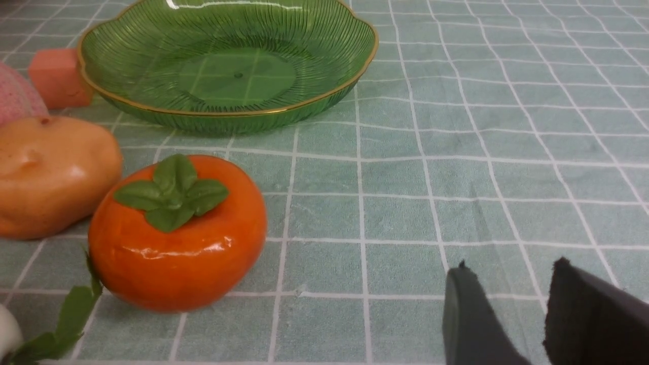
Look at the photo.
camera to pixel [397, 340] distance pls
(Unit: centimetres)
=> Roughly 23.7 cm
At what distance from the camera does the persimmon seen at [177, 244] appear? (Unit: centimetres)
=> Roughly 20.9 cm
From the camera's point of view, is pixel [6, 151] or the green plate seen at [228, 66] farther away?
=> The green plate seen at [228, 66]
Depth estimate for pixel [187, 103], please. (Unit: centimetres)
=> Roughly 39.2 cm
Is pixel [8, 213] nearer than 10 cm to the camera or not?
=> No
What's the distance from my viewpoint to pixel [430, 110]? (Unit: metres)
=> Roughly 0.396 m
